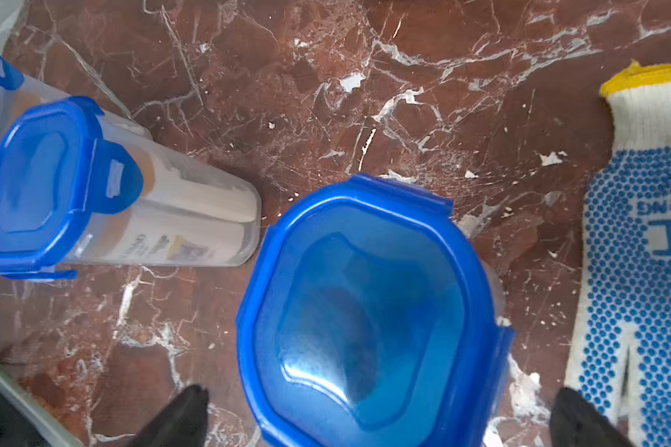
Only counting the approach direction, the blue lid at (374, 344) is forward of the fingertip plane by 23 millimeters.
